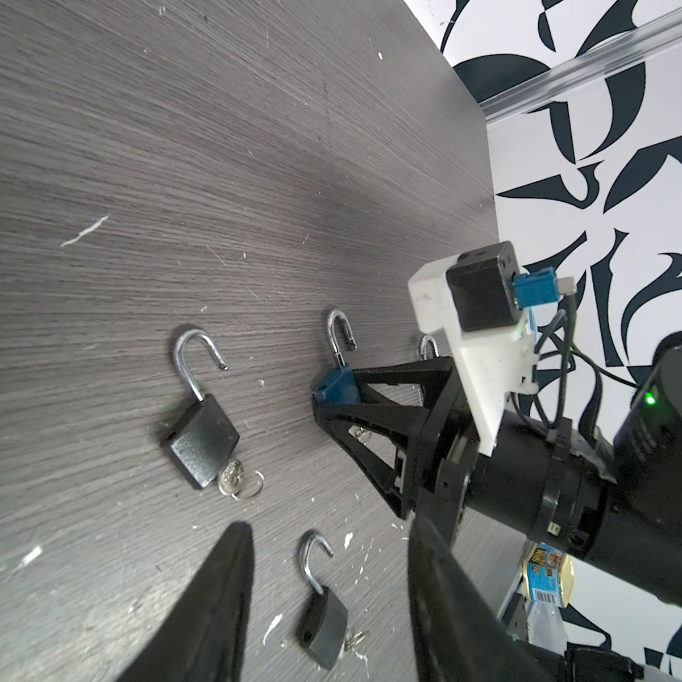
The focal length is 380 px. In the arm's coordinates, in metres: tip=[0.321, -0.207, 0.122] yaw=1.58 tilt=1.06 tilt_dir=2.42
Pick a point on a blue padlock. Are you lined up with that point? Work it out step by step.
Blue padlock: pixel (336, 391)
Where the gripper would land if lowered straight down: (122, 497)
Gap right in the picture ≈ 0.130 m
Gap up in the picture ≈ 0.049 m
Picture right, in the arm's axes = (cos(yaw), sin(yaw)) = (cos(1.58), sin(1.58)) = (-0.009, 1.000)
Picture up, in the arm's axes = (-sin(yaw), cos(yaw)) = (-1.000, -0.009)
Move = gap right · picture right + gap up · picture up = 0.130 · (-0.009, 1.000) + 0.049 · (-1.000, -0.009) = (-0.050, 0.130) m
New position = tip + move = (0.321, -0.207) + (-0.050, 0.130) = (0.271, -0.077) m
Distance to move = √((-0.050)² + 0.130²) = 0.139 m
Lined up (within 0.02 m)? 0.139 ≥ 0.02, so no
